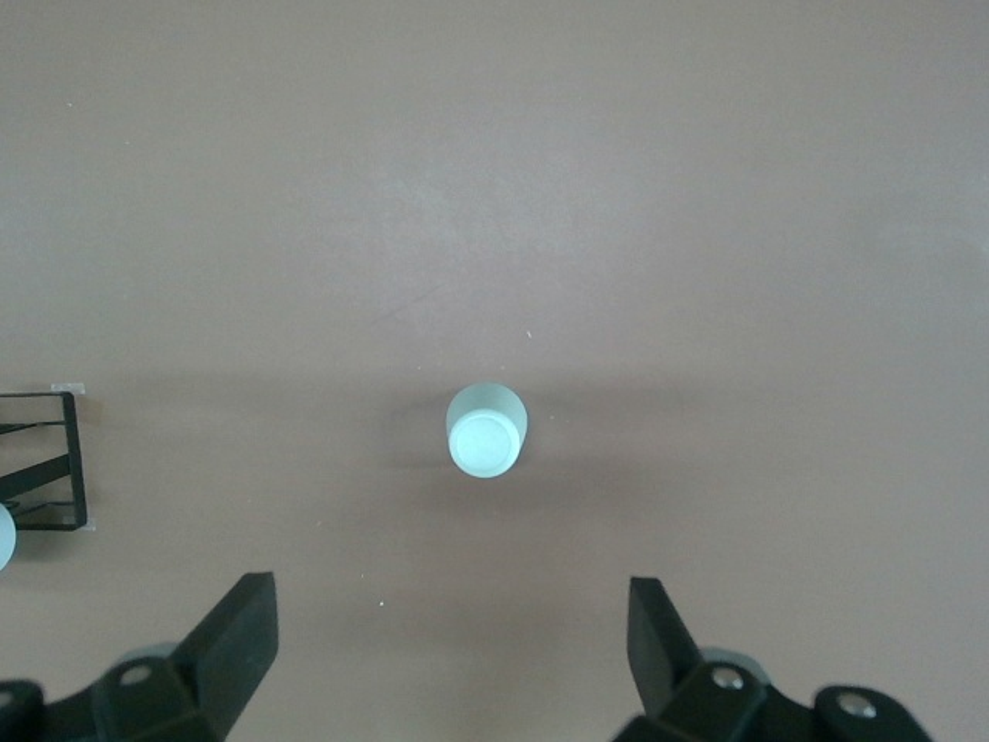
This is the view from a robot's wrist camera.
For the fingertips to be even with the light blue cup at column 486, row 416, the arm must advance 30.6 centimetres.
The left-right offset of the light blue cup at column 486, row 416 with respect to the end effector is 0.4 centimetres to the right.
